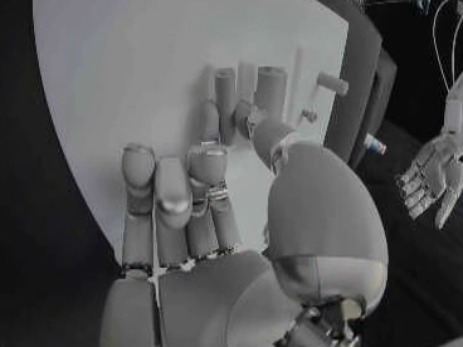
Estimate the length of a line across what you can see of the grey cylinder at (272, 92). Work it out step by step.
Actual span ≈ 2.5 cm
Edge pixels: (256, 90), (285, 94)
Span in the image = √((285 - 256)² + (94 - 90)²) = 29 px
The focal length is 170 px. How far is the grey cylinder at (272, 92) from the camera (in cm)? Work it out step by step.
Depth = focal length × actual span / span in the image = 170 × 2.5 / 29 = 14.7 cm
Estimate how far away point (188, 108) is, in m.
0.125
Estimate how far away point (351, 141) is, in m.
0.590
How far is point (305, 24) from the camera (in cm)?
16.6
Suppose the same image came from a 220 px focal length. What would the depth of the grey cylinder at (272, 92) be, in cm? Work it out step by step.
Depth = focal length × actual span / span in the image = 220 × 2.5 / 29 = 19.0 cm
